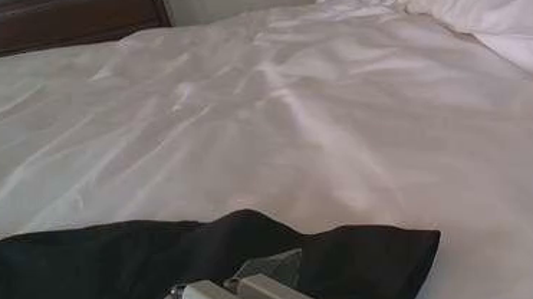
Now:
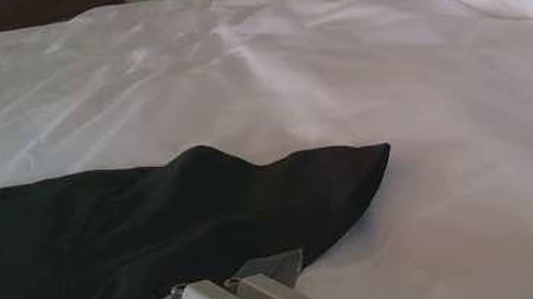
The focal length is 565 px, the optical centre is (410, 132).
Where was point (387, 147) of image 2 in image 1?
[436, 235]
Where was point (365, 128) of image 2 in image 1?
[412, 203]
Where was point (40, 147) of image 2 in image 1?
[89, 187]
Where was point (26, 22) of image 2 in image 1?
[75, 34]
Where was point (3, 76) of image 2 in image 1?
[55, 102]
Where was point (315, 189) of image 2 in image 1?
[362, 271]
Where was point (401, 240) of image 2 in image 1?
out of view
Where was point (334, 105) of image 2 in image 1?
[379, 171]
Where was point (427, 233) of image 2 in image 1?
out of view
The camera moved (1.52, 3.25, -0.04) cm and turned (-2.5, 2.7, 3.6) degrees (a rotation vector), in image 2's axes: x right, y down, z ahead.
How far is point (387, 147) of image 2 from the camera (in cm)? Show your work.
Same point in image 1: (436, 235)
Lens distortion: small
With the camera's turn undone = (436, 235) rotated by (2.5, -2.7, -3.6) degrees = (415, 209)
Disparity in y = 209 - 147 = 62 px
Pixels from centre = 209 - 132 = 77 px
Depth = (focal length * move down - pixels from centre * move ahead) / disparity = (565 * 3.25 - 77 * (-0.04)) / 62 = (1836.25 - (-3.08)) / 62 = 1839.33 / 62 = 29.7 cm
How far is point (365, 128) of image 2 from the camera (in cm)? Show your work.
Same point in image 1: (412, 203)
Lens distortion: small
With the camera's turn undone = (412, 203) rotated by (2.5, -2.7, -3.6) degrees = (389, 179)
Disparity in y = 179 - 128 = 51 px
Pixels from centre = 179 - 132 = 47 px
Depth = (focal length * move down - pixels from centre * move ahead) / disparity = (565 * 3.25 - 47 * (-0.04)) / 51 = (1836.25 - (-1.88)) / 51 = 1838.13 / 51 = 36.0 cm
